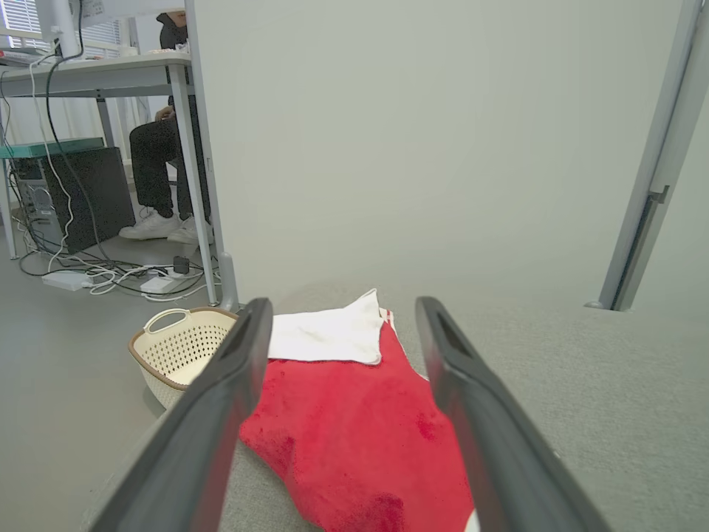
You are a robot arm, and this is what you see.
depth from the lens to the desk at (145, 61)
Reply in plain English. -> The range from the camera to the desk at (145, 61) is 98.5 centimetres.
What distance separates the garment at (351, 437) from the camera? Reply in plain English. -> The distance from the camera to the garment at (351, 437) is 23.2 centimetres.
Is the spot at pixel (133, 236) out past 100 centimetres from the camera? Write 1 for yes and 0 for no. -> 1
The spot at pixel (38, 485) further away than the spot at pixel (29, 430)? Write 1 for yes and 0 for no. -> 0
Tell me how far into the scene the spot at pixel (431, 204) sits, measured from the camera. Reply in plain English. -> The camera sees the spot at pixel (431, 204) at a depth of 84.0 centimetres.
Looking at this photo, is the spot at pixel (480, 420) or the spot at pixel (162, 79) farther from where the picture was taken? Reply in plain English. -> Of the pair the spot at pixel (480, 420) and the spot at pixel (162, 79), the one farther out is the spot at pixel (162, 79).
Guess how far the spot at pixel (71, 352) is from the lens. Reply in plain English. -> Relative to the camera, the spot at pixel (71, 352) sits at a depth of 104.7 centimetres.
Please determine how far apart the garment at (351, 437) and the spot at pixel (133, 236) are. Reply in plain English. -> The straight-line distance between the garment at (351, 437) and the spot at pixel (133, 236) is 217.2 centimetres.
